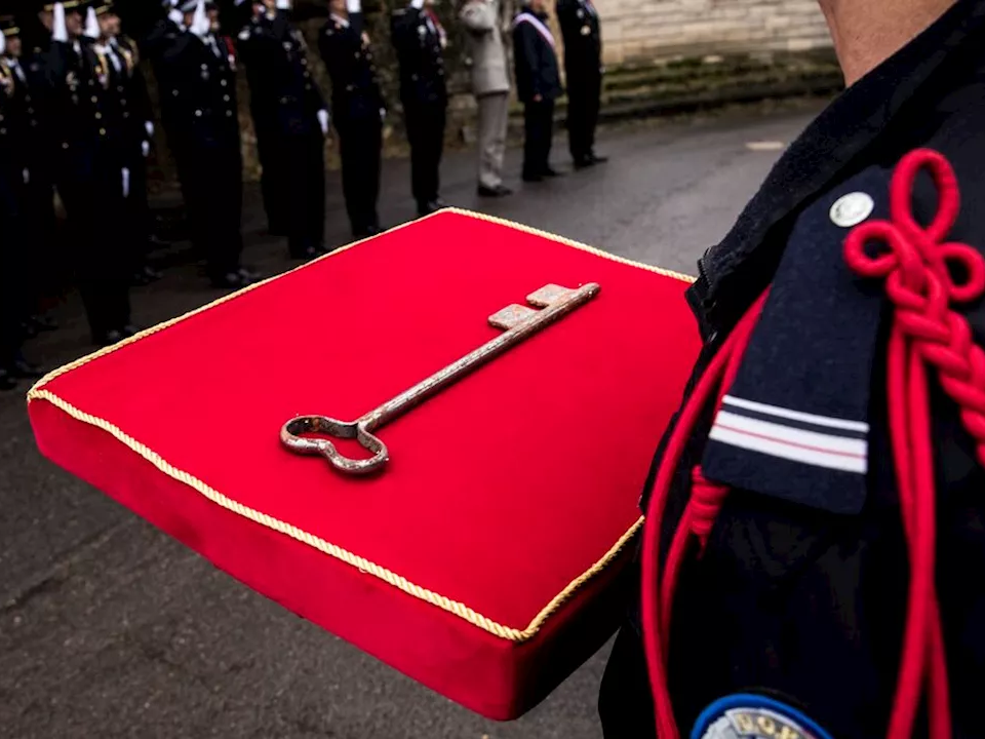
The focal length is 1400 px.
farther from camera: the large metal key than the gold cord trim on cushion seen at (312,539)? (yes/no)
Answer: Yes.
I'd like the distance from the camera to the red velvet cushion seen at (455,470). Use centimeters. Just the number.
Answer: 94
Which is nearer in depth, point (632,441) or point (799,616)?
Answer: point (799,616)
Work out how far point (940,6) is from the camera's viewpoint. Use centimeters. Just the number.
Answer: 70
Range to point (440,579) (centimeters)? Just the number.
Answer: 84
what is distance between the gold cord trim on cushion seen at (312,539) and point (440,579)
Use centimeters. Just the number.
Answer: 9
